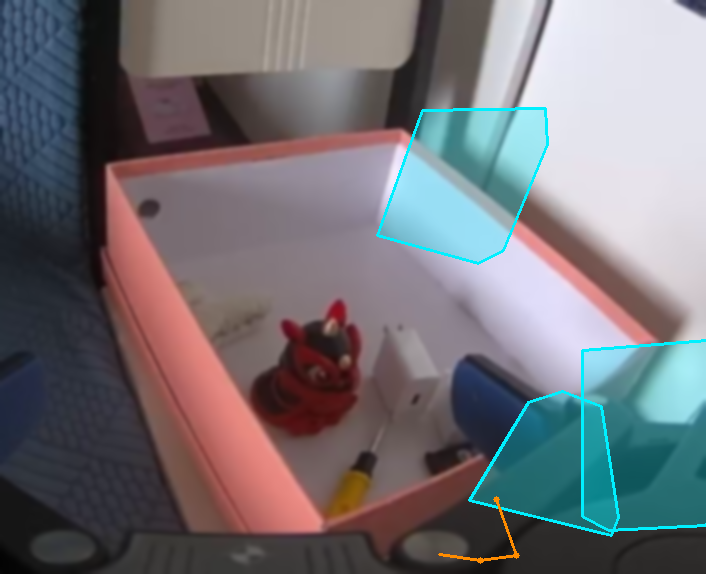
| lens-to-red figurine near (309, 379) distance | 16.9 in |
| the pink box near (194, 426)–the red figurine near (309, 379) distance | 3.3 in |
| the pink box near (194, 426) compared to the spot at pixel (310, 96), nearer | the pink box near (194, 426) |
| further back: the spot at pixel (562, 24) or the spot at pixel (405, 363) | the spot at pixel (562, 24) |
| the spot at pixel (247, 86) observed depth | 53.8 in |
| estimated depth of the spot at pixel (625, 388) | 18.0 in |
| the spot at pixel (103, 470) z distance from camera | 15.1 in |
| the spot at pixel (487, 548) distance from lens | 2.6 in |
